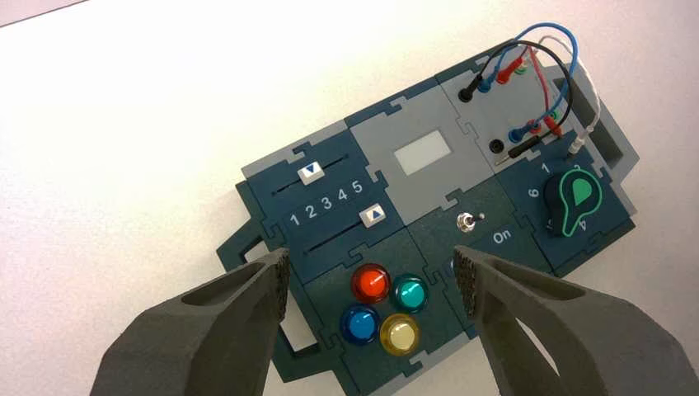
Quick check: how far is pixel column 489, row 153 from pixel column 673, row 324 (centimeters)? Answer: About 32.9 centimeters, straight-line.
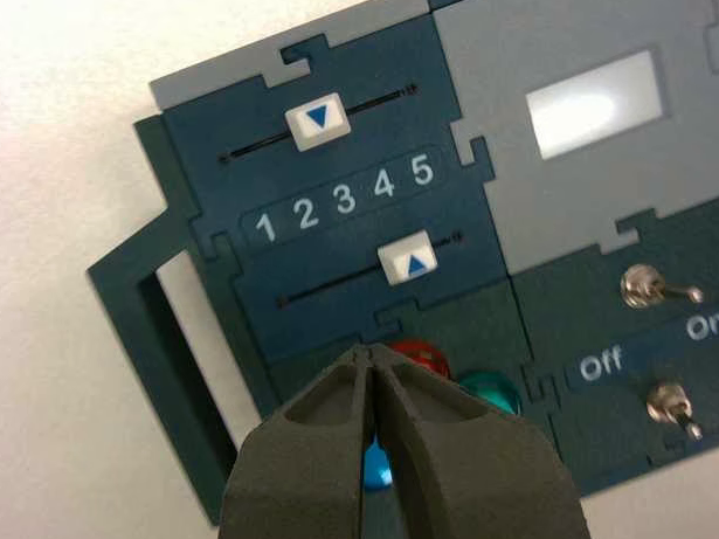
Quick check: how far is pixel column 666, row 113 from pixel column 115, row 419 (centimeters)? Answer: About 30.3 centimeters, straight-line.
